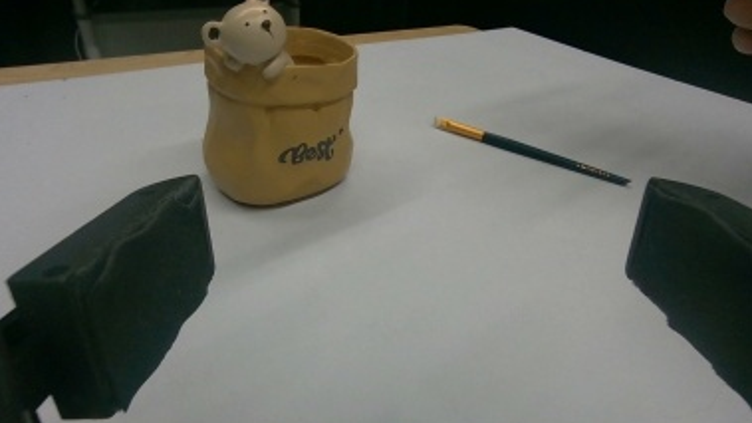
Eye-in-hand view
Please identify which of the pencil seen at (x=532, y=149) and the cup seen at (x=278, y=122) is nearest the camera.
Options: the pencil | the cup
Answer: the cup
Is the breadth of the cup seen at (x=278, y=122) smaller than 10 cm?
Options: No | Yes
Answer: Yes
